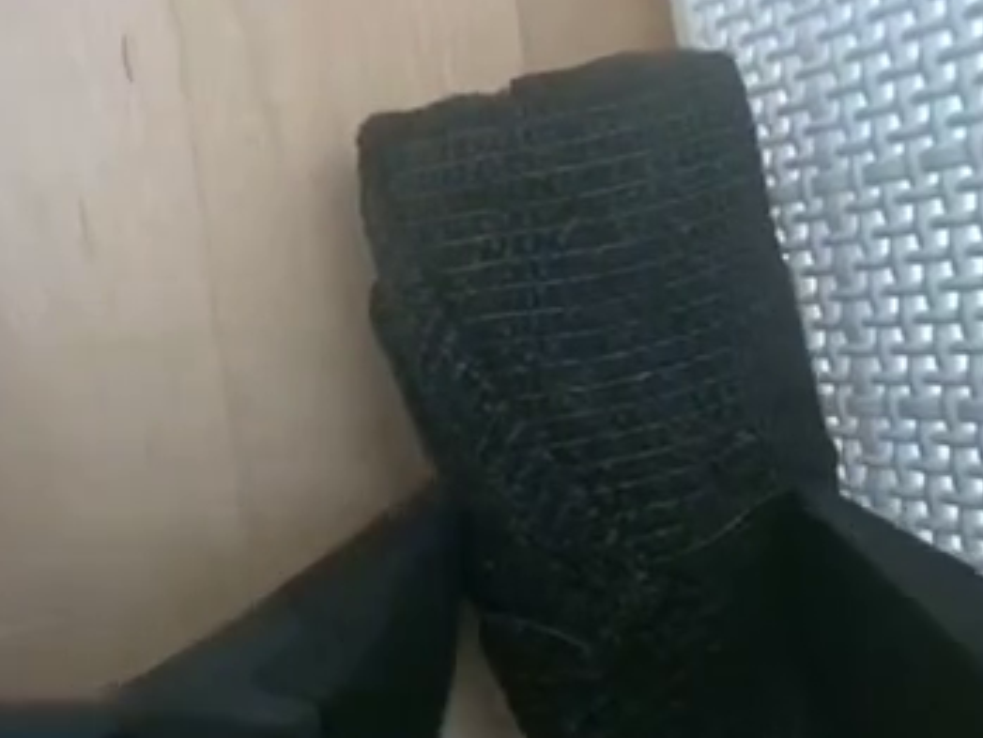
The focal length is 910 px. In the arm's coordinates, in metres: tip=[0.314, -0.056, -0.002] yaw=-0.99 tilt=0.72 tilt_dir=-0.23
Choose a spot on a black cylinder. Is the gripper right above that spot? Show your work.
Black cylinder: pixel (581, 412)
Spot straight below the gripper: (617, 539)
Gap right in the image ≈ -0.014 m
Gap up in the image ≈ 0.014 m
Image right, in the arm's axes = (cos(yaw), sin(yaw)) = (cos(-0.99), sin(-0.99)) = (0.549, -0.836)
Image up, in the arm's axes = (-sin(yaw), cos(yaw)) = (0.836, 0.549)
Move = gap right * image right + gap up * image up = -0.014 * (0.549, -0.836) + 0.014 * (0.836, 0.549) = (0.004, 0.019) m
Goal = tip + move = (0.314, -0.056) + (0.004, 0.019) = (0.318, -0.037) m
Distance to move = sqrt(0.004^2 + 0.019^2) = 0.019 m
Lined up (within 0.02 m)? 0.019 < 0.02, so yes
